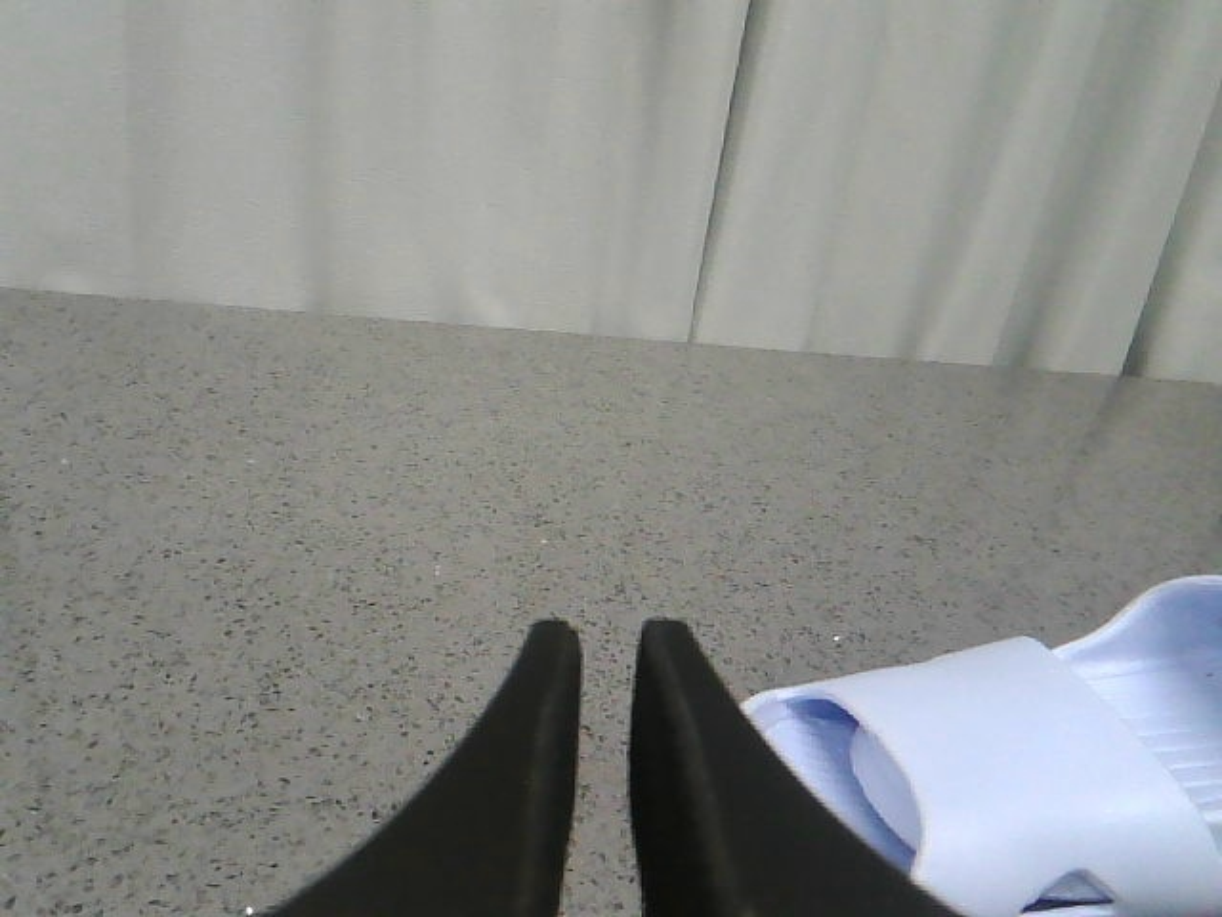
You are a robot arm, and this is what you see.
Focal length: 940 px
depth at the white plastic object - 24.4 centimeters.
